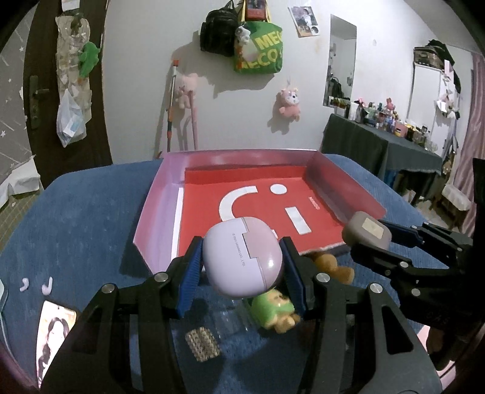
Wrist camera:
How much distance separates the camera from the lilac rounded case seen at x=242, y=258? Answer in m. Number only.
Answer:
0.095
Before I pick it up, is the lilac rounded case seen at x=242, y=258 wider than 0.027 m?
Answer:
yes
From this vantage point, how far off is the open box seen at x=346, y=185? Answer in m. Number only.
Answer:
0.296
